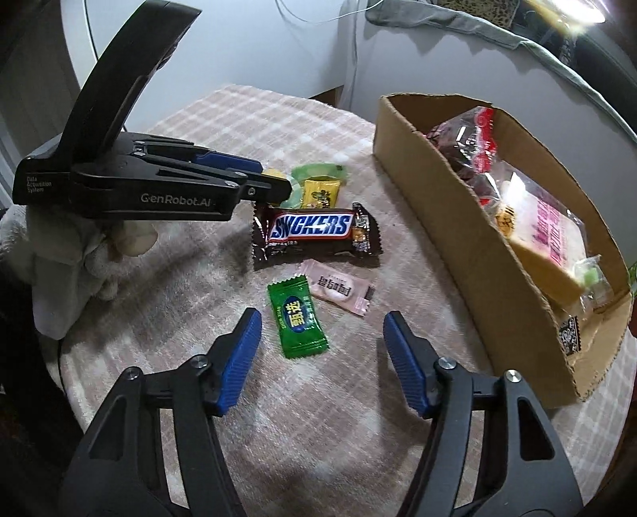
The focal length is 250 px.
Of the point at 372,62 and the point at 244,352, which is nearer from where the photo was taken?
the point at 244,352

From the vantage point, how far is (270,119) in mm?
261

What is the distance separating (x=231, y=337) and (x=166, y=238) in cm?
12.6

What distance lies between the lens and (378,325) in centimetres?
13.6

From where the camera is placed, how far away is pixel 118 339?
121mm

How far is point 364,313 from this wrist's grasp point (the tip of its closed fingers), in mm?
27

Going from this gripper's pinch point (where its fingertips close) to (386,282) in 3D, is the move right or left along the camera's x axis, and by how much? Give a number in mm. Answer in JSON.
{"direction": "right", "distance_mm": 41}

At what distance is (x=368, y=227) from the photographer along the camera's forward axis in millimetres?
158

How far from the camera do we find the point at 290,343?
0.414ft

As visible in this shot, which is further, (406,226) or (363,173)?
(363,173)

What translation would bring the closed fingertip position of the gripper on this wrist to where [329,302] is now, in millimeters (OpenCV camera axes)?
(5, -6, 15)

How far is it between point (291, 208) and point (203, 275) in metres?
0.075

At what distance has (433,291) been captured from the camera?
14.6 centimetres

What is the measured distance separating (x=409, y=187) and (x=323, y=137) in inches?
4.42

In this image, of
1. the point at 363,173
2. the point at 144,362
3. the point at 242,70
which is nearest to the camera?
the point at 144,362

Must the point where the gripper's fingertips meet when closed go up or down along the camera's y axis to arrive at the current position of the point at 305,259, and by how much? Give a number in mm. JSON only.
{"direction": "up", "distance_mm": 31}

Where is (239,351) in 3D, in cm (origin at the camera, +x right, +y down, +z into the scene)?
(-3.0, 3.7, 8.3)

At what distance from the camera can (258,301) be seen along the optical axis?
14.4 centimetres

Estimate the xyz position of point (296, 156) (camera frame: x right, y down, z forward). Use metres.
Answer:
(-0.022, -0.089, 0.217)

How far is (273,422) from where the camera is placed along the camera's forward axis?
0.105 meters

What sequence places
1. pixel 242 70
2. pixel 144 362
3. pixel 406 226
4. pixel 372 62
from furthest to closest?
pixel 372 62 > pixel 242 70 > pixel 406 226 > pixel 144 362

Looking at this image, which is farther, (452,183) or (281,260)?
(281,260)

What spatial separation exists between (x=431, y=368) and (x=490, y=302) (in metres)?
0.071

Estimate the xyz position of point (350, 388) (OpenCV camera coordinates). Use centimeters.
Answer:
(1.6, 7.4, 11.7)

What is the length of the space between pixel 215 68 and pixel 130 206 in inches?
16.64

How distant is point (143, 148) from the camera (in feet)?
0.372

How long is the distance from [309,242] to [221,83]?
0.422m
